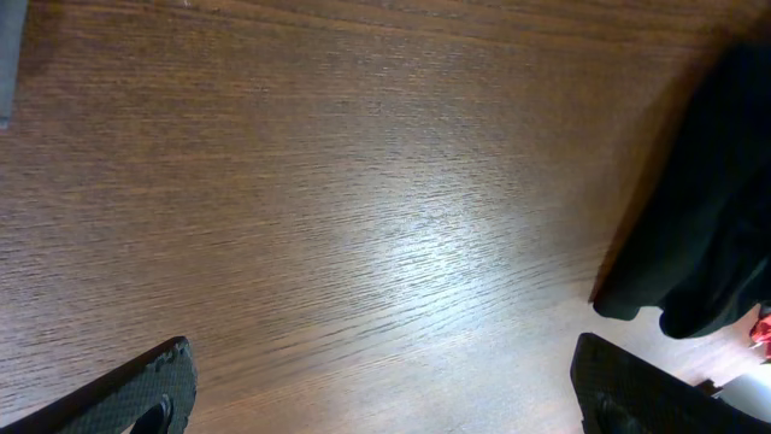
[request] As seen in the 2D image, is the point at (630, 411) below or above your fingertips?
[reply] below
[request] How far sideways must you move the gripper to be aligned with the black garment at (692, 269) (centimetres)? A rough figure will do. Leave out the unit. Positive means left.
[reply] -23
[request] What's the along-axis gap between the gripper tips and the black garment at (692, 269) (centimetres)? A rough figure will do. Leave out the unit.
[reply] 17
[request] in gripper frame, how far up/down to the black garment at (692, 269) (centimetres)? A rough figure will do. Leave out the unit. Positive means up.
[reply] -9
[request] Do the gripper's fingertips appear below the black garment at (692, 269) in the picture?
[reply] yes
